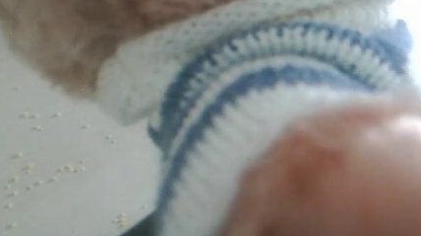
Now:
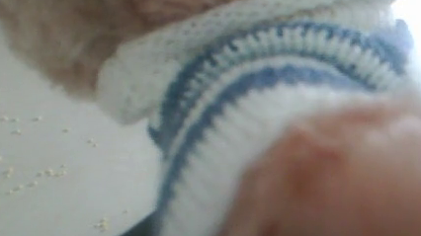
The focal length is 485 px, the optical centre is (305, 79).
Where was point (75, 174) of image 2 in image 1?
[94, 170]
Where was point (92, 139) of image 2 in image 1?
[110, 136]
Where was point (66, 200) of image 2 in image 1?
[85, 196]
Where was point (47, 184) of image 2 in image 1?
[67, 179]
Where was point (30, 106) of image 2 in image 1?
[49, 102]
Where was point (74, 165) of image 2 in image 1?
[93, 161]
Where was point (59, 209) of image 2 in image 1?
[78, 205]
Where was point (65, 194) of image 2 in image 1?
[84, 189]
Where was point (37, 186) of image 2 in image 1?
[56, 181]
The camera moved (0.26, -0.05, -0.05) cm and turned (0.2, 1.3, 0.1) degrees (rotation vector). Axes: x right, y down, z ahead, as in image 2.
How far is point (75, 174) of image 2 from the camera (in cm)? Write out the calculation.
Match in image 1: (94, 170)
Lens distortion: small
With the camera's turn undone = (94, 170) rotated by (-0.2, -1.3, -0.1) degrees = (81, 173)
Parallax in x = 81 - 75 = 6 px, too small to triangulate
Depth by eye ~ 24.4 cm
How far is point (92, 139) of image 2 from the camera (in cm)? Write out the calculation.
Match in image 1: (110, 136)
Lens distortion: small
With the camera's turn undone = (110, 136) rotated by (-0.2, -1.3, -0.1) degrees = (97, 139)
Parallax in x = 97 - 92 = 5 px, too small to triangulate
Depth by eye ~ 26.0 cm
